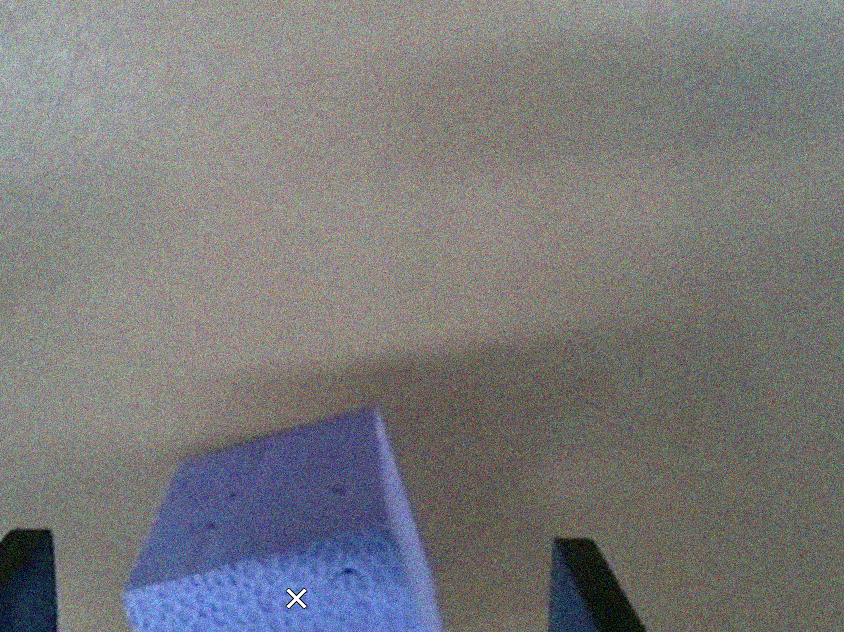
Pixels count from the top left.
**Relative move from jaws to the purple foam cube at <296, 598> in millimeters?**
Left 3 mm, down 12 mm, forward 17 mm

